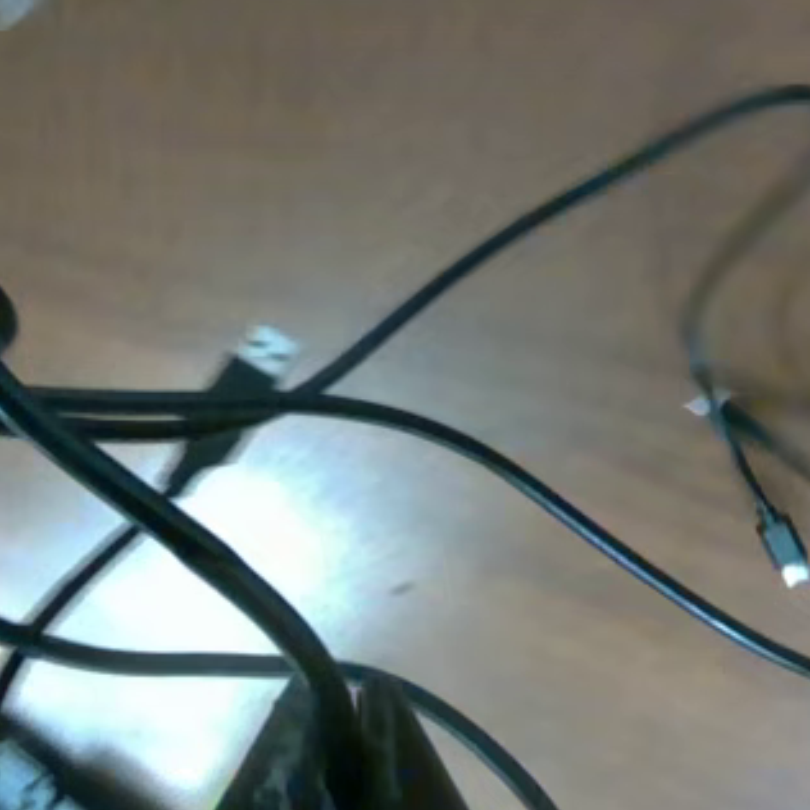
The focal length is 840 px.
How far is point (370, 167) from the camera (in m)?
0.33
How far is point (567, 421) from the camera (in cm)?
30.8
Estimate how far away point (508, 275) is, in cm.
30.8
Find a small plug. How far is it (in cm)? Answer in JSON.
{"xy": [780, 537], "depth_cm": 27.2}
